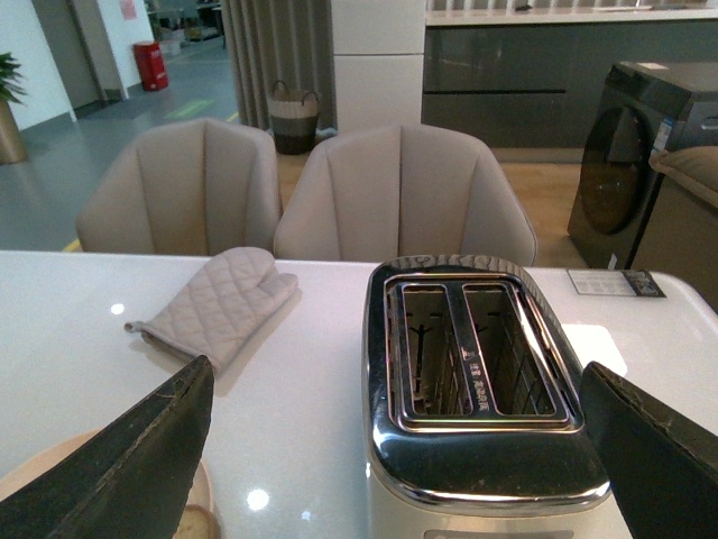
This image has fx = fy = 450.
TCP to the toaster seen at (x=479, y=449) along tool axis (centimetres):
9.8
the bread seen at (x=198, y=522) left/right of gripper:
left
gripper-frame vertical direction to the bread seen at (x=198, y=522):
down
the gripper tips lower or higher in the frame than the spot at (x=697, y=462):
higher
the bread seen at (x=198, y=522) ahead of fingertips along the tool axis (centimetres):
13.6
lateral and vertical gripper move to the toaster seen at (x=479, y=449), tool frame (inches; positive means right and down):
[+2.4, +5.8]
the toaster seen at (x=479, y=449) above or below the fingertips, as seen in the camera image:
below
